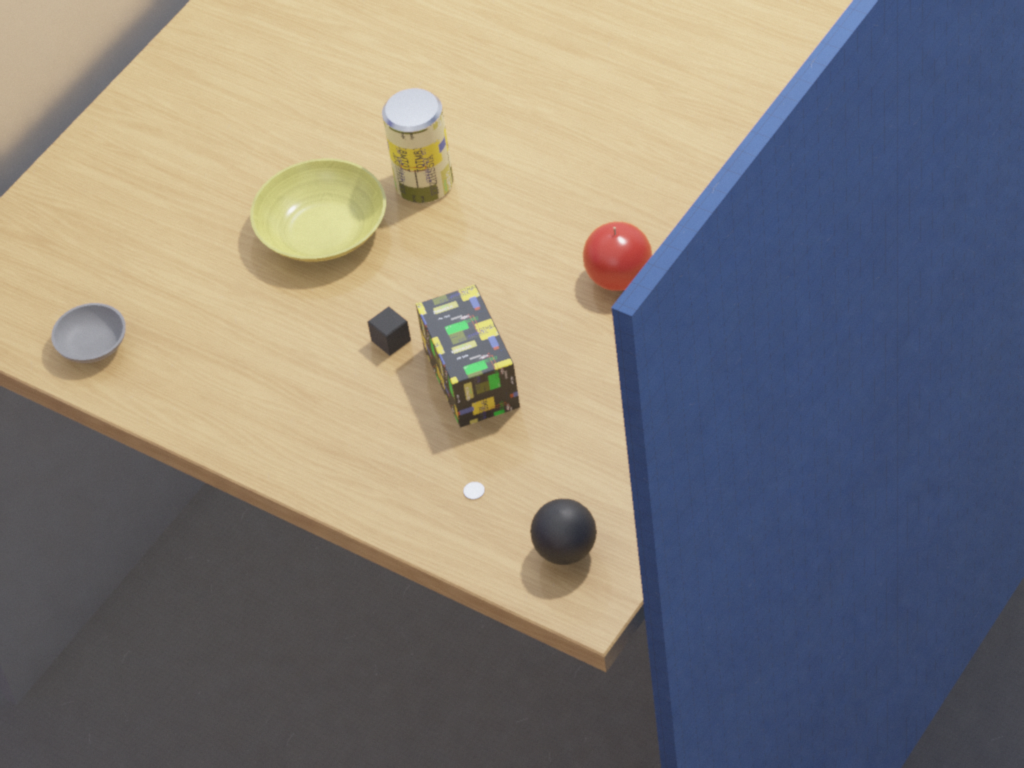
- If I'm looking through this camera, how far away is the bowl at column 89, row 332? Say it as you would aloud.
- eleven feet
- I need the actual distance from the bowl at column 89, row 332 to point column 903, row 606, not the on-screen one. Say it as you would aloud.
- three feet
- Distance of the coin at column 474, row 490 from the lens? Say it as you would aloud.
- ten feet
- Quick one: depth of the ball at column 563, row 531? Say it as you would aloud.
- ten feet
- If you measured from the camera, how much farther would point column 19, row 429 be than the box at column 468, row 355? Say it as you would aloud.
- two feet
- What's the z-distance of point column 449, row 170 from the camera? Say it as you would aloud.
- eleven feet
